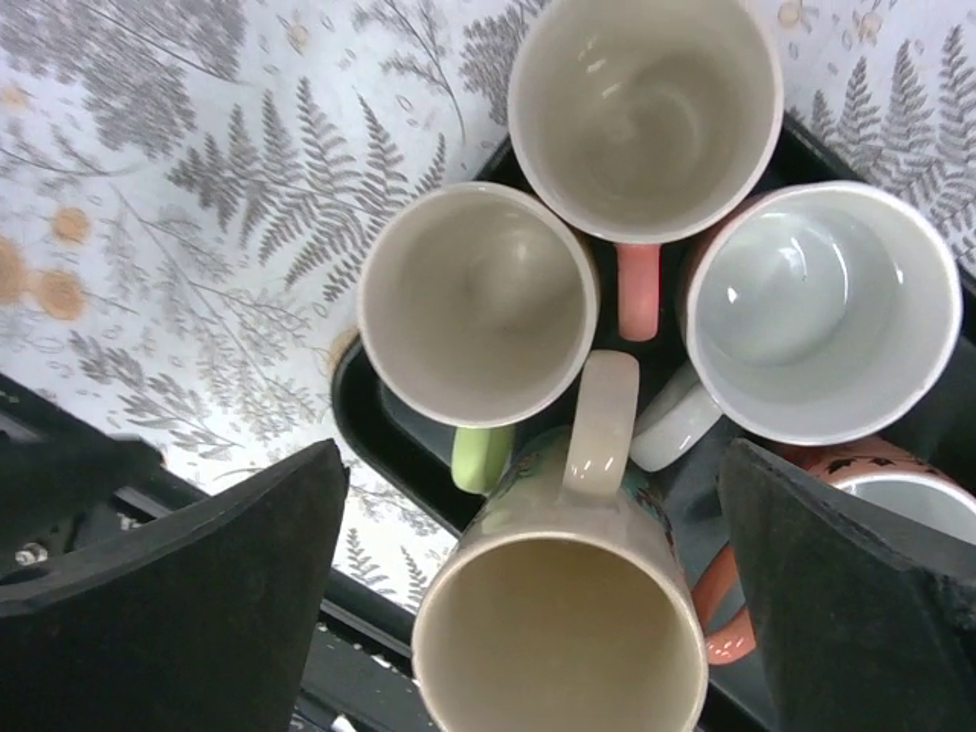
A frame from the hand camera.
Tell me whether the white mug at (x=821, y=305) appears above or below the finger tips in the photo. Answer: Above
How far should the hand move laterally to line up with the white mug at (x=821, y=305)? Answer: 13.0 centimeters right
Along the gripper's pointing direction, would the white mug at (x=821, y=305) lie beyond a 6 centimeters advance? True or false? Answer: True
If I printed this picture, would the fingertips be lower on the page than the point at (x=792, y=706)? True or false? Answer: False
